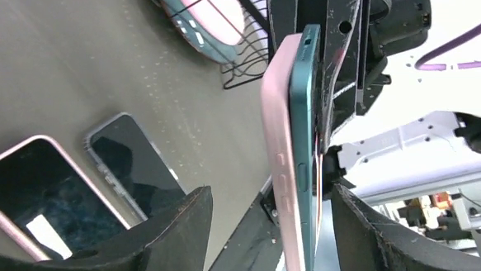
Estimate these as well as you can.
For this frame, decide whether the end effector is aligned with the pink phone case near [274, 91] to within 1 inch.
No

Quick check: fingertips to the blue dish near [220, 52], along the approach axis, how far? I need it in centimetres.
37.1 centimetres

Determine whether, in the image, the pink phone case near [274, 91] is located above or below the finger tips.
Above

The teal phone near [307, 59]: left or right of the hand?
Right

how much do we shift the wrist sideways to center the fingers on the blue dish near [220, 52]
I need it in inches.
3.2 inches left

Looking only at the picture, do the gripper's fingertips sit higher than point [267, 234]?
Yes

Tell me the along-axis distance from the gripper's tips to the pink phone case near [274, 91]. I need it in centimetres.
2.0 centimetres

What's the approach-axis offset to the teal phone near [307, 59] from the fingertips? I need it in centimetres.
3.2 centimetres

